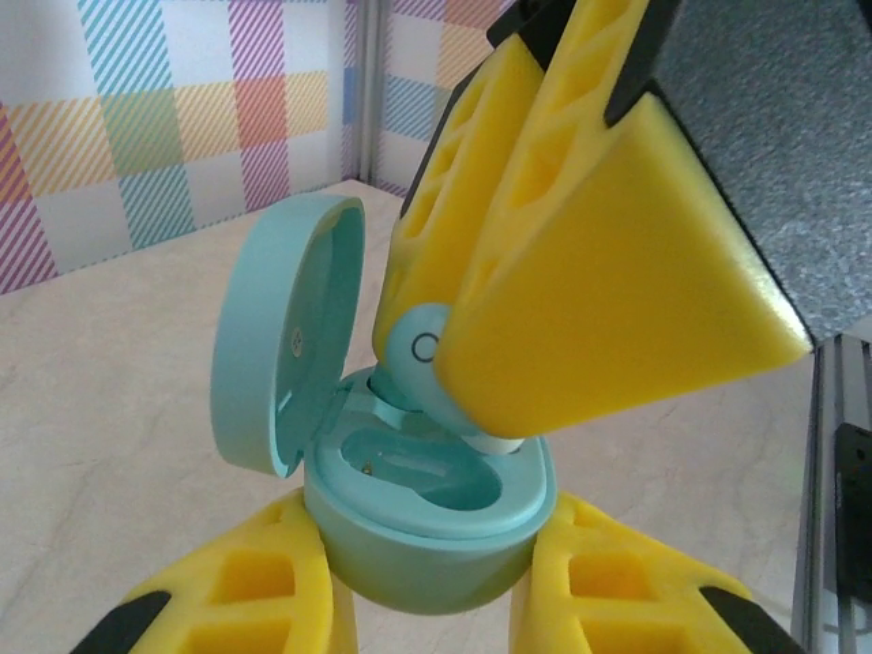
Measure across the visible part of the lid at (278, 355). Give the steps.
Real span ≈ 4.0 cm
Edges: (253, 469), (315, 194)
Apparent span = √((315 − 253)² + (469 − 194)²) = 282 px
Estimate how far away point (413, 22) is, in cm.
80.7
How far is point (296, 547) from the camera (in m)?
0.068
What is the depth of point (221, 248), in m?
0.655
